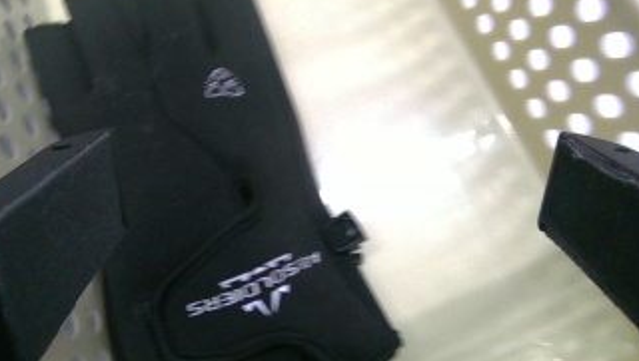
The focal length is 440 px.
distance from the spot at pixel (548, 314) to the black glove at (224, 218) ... 136 mm.
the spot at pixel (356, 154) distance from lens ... 194 mm.
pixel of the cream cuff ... Not in this picture.
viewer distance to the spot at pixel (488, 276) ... 184 mm.
